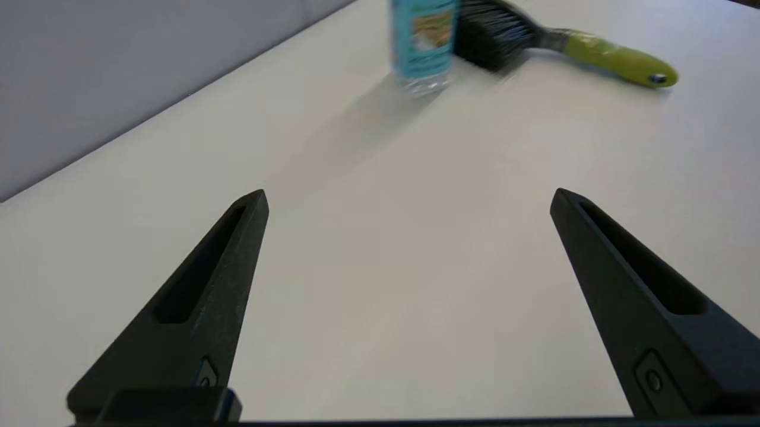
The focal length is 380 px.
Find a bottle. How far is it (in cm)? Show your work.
Position in the image: (423, 18)
Endpoints: (390, 47), (452, 47)
Span in the image = 452 - 390 = 62 px
Real span ≈ 6.0 cm
Depth = focal length * real span / span in the image = 380 * 6.0 / 62 = 36.8 cm
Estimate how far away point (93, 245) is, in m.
0.314
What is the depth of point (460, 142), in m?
0.365
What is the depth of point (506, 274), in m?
0.288
